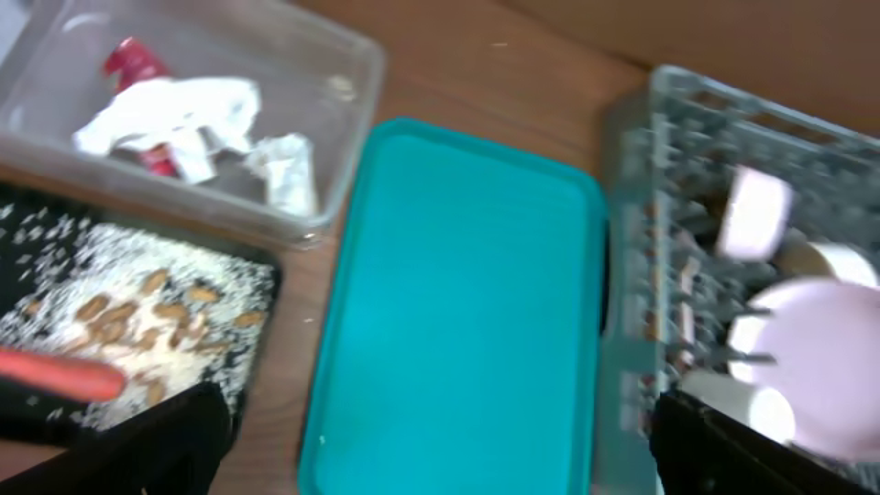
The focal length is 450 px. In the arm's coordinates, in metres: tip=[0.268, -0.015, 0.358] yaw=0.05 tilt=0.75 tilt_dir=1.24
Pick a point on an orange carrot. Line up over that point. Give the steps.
Orange carrot: at (55, 374)
Where the gripper would land: (317, 362)
Error right in the picture ≈ -0.203 m
Error up in the picture ≈ -0.010 m
Picture right, in the arm's axes = (cos(yaw), sin(yaw)) = (cos(0.05), sin(0.05)) = (0.999, 0.050)
Picture up, in the arm's axes = (-sin(yaw), cos(yaw)) = (-0.050, 0.999)
Move = error right * picture right + error up * picture up = -0.203 * (0.999, 0.050) + (-0.010) * (-0.050, 0.999) = (-0.202, -0.020) m
Goal = tip + move = (0.268, -0.015) + (-0.202, -0.020) = (0.066, -0.035) m
Distance to move = sqrt((-0.202)^2 + (-0.020)^2) = 0.203 m
Lined up already (within 0.02 m)? 0.203 >= 0.02, so no
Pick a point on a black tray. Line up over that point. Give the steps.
Black tray: at (263, 277)
Where the gripper would land: (317, 362)
Error right in the picture ≈ -0.056 m
Error up in the picture ≈ 0.081 m
Picture right, in the arm's axes = (cos(yaw), sin(yaw)) = (cos(0.05), sin(0.05)) = (0.999, 0.050)
Picture up, in the arm's axes = (-sin(yaw), cos(yaw)) = (-0.050, 0.999)
Move = error right * picture right + error up * picture up = -0.056 * (0.999, 0.050) + 0.081 * (-0.050, 0.999) = (-0.060, 0.078) m
Goal = tip + move = (0.268, -0.015) + (-0.060, 0.078) = (0.208, 0.063) m
Distance to move = sqrt((-0.060)^2 + 0.078^2) = 0.098 m
Lined up already (within 0.02 m)? 0.098 >= 0.02, so no
